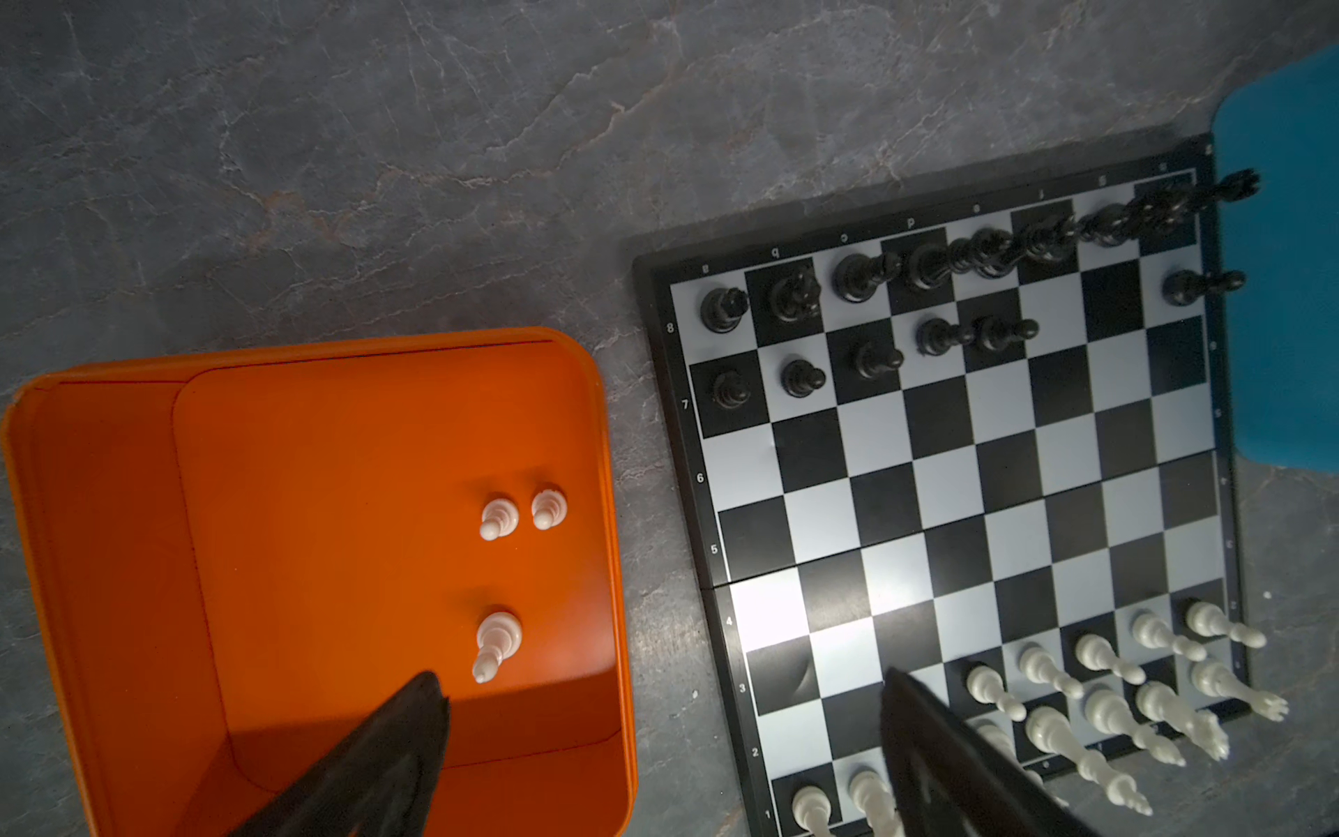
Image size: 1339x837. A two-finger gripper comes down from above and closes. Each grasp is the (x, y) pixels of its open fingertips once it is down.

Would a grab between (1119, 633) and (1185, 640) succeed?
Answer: Yes

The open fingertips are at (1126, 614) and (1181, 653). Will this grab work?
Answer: Yes

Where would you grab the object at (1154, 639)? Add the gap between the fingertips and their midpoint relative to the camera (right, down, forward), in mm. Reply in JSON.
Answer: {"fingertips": [[1131, 633], [1177, 629]], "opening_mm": 25, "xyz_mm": [243, 95, 232]}

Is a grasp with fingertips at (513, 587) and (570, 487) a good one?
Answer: No

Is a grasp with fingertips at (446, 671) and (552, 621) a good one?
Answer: Yes

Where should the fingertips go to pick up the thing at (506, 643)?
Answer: [[473, 688], [525, 587]]

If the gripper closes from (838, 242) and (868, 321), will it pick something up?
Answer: Yes

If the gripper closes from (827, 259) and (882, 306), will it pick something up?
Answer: Yes

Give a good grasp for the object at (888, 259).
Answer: [[843, 234], [868, 325]]

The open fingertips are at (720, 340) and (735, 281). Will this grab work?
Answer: Yes

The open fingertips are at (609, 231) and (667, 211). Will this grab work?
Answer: No

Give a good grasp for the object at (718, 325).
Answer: [[686, 329], [755, 293]]

